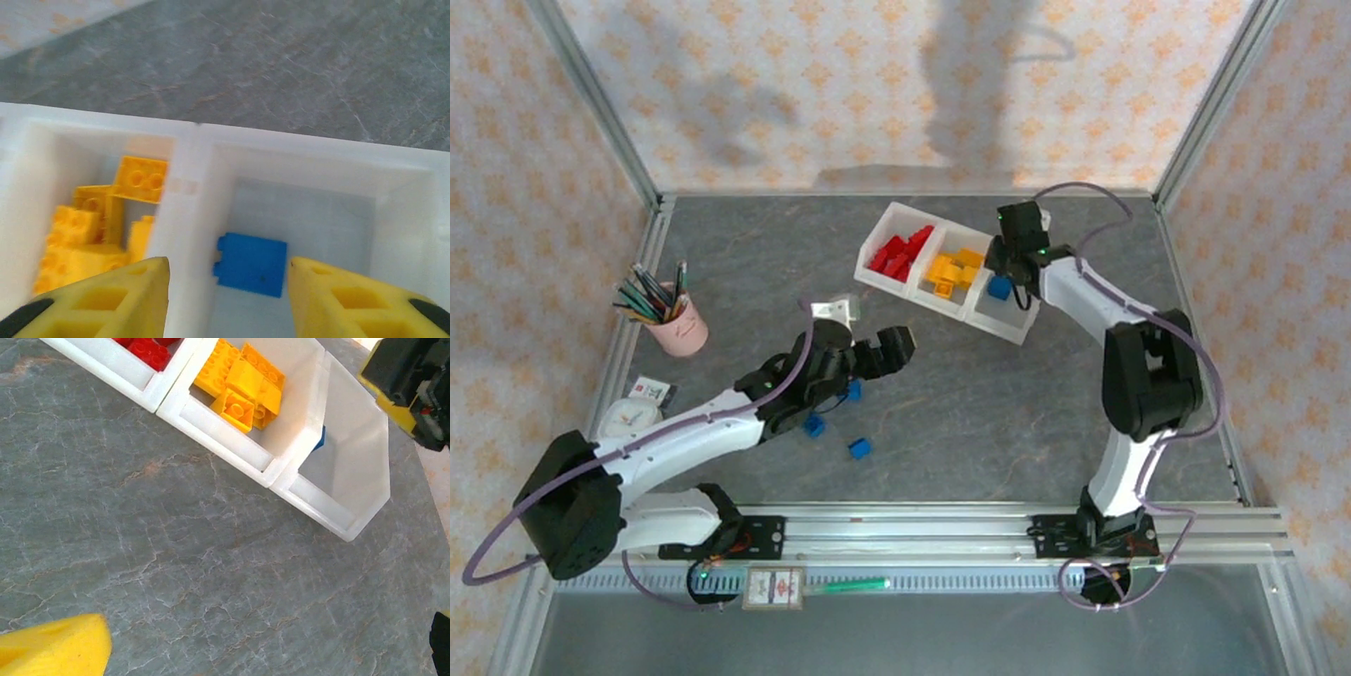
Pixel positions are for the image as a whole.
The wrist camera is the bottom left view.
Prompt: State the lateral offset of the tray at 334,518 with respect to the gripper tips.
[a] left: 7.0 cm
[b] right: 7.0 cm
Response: b

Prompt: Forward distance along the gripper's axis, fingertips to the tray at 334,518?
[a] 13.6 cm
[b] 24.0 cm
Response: b

